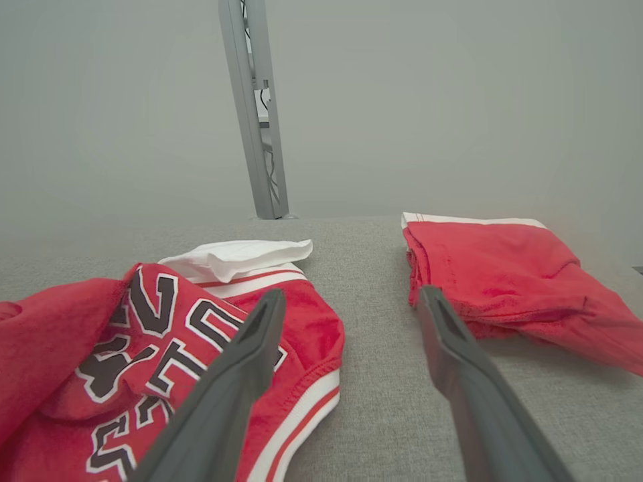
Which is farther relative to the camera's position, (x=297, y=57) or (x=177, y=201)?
(x=177, y=201)

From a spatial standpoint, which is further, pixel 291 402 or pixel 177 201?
pixel 177 201

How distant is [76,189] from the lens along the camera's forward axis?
70.9 centimetres

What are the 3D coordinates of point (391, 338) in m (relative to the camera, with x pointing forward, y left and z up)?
(0.225, -0.049, -0.069)

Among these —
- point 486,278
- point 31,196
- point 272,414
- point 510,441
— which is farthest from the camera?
point 31,196

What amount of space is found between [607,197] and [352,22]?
2.119ft

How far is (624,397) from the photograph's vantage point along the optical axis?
0.562 feet

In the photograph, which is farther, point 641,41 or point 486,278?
point 641,41

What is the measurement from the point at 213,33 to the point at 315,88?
0.19 metres

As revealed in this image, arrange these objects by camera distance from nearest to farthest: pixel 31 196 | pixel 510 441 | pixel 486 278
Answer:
pixel 510 441, pixel 486 278, pixel 31 196

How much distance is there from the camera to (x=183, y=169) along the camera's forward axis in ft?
2.25

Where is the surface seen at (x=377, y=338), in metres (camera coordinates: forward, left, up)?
(0.226, -0.039, -0.069)

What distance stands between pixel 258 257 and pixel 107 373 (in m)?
0.12

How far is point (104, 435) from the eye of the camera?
0.545 ft

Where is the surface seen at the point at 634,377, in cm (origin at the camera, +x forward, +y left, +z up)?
(18.2, -19.8, -8.6)

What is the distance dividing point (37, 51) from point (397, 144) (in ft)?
2.13

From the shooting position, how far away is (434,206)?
0.71m

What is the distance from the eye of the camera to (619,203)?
2.241 feet

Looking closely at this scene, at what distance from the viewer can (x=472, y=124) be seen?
63.2 cm

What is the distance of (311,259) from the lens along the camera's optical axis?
32.5 cm

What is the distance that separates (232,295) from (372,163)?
516mm

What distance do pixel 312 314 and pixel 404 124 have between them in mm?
531

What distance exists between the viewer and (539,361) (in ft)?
0.65
